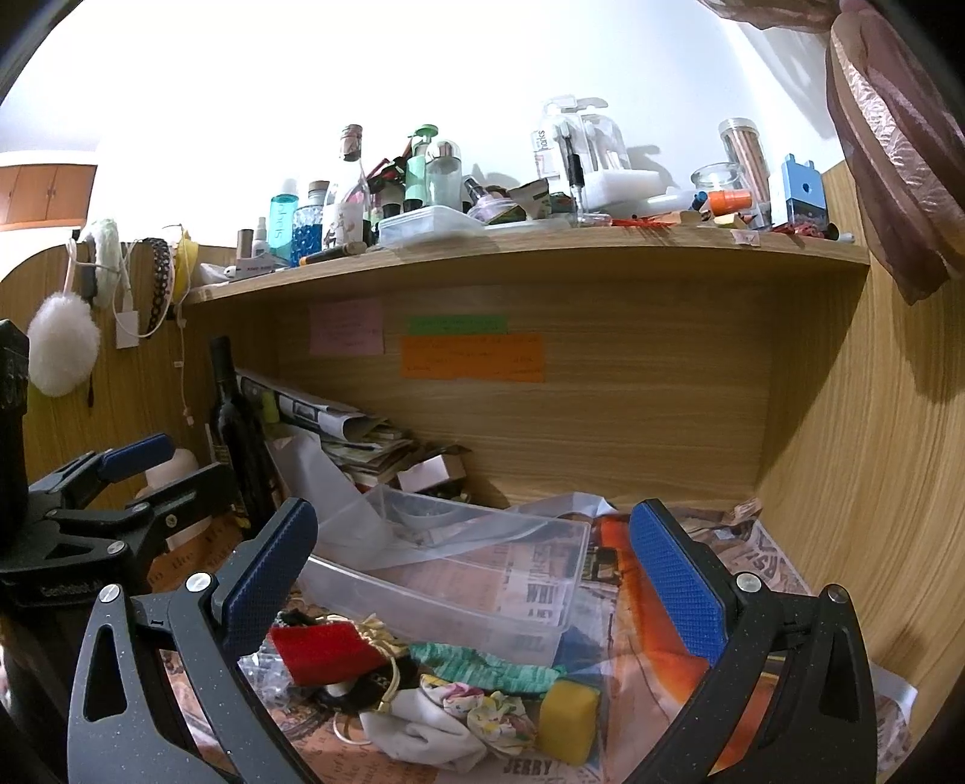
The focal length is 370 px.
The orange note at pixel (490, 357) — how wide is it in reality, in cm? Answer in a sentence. The estimated width of the orange note at pixel (490, 357) is 5.9 cm.
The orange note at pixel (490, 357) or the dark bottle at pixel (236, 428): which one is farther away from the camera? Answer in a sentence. Out of the orange note at pixel (490, 357) and the dark bottle at pixel (236, 428), the one further from the camera is the orange note.
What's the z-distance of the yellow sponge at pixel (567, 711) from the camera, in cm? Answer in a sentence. The depth at the yellow sponge at pixel (567, 711) is 15.4 cm.
